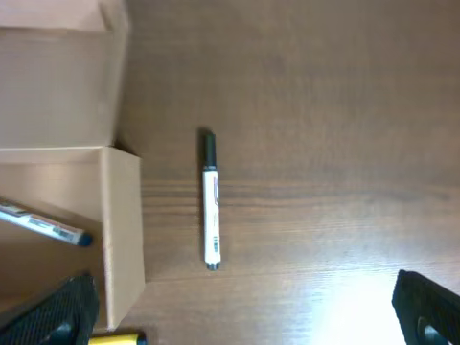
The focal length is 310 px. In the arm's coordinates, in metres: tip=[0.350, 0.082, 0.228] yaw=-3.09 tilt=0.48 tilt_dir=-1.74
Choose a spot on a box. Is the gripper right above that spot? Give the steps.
Box: at (33, 77)
Where the gripper would land: (223, 212)
Offset right in the image: about -0.154 m
Offset up in the image: about 0.114 m
Image right, in the arm's axes = (cos(yaw), sin(yaw)) = (cos(-3.09), sin(-3.09)) = (-0.999, -0.052)
Image up, in the arm's axes = (-sin(yaw), cos(yaw)) = (0.052, -0.999)
Move = offset right * image right + offset up * image up = -0.154 * (-0.999, -0.052) + 0.114 * (0.052, -0.999) = (0.160, -0.106) m
Goal = tip + move = (0.350, 0.082) + (0.160, -0.106) = (0.510, -0.024) m
Distance to move = sqrt(0.160^2 + (-0.106)^2) = 0.192 m
Lined up (within 0.02 m)? 0.192 >= 0.02, so no
